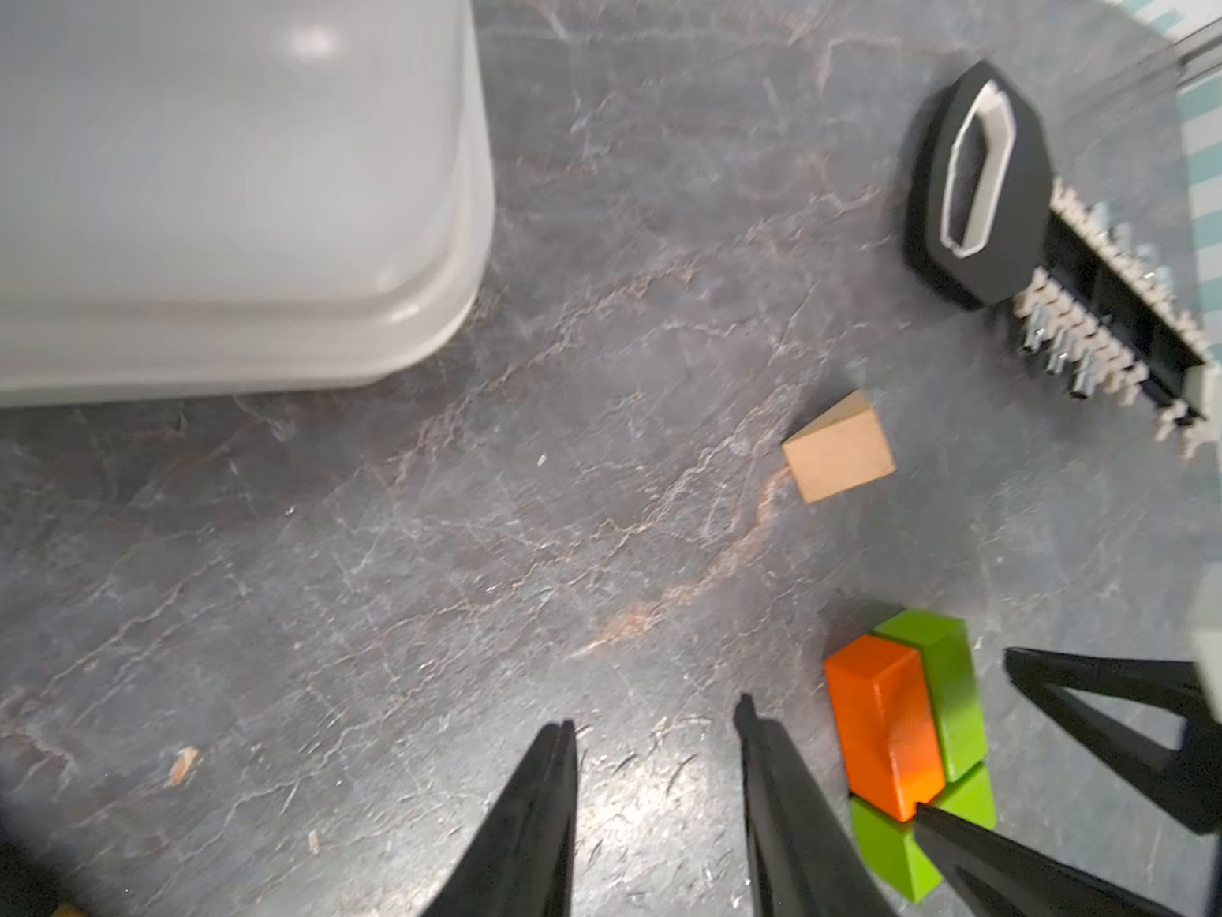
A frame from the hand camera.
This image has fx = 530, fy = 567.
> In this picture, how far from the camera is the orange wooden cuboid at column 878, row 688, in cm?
The depth is 21.9cm.
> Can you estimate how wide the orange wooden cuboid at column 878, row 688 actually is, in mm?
Probably around 40mm.
